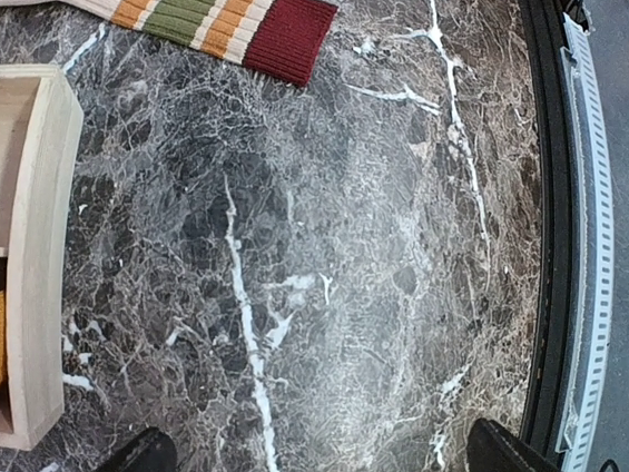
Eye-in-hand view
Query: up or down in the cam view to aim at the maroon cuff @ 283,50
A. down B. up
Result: B
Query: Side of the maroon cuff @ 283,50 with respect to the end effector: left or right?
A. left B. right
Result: A
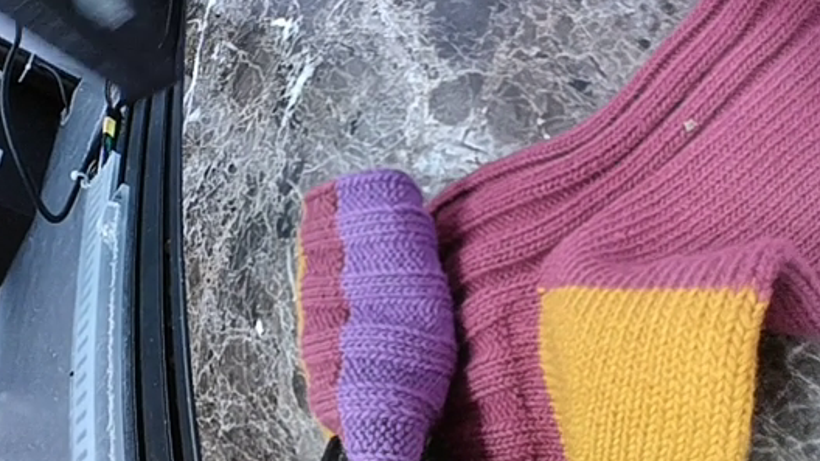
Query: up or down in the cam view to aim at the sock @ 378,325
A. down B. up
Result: B
